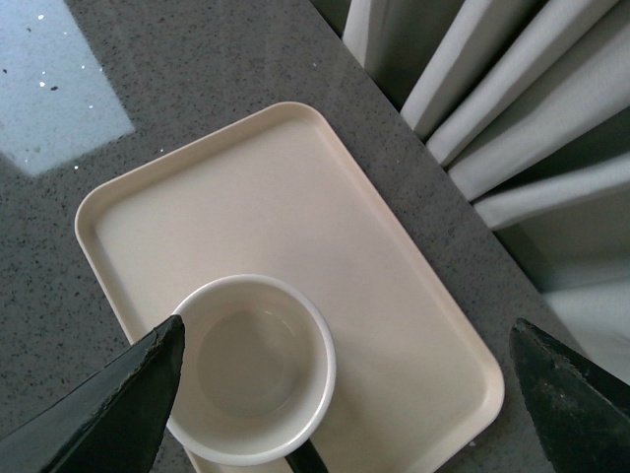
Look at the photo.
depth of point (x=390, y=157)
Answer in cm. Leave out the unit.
36.0
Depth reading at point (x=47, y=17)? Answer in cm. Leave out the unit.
35.3
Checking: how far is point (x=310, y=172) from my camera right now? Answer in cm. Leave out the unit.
34.1
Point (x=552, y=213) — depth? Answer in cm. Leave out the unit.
29.4
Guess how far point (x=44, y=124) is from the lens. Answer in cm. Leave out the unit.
32.1
